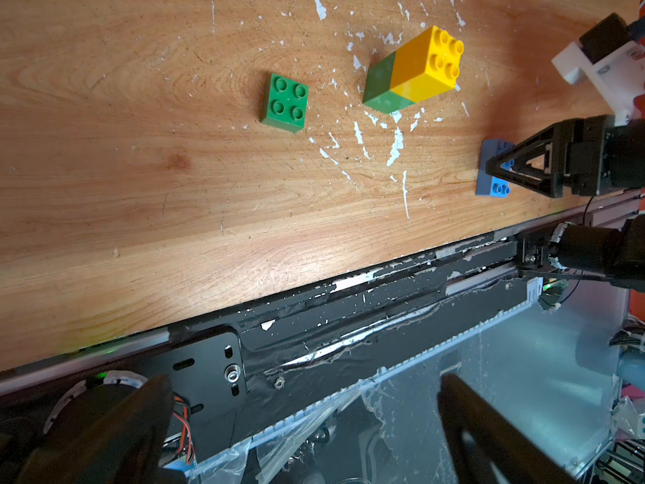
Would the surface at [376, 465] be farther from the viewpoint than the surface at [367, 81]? yes
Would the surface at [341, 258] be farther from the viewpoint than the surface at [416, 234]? no
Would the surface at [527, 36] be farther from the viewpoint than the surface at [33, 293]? yes
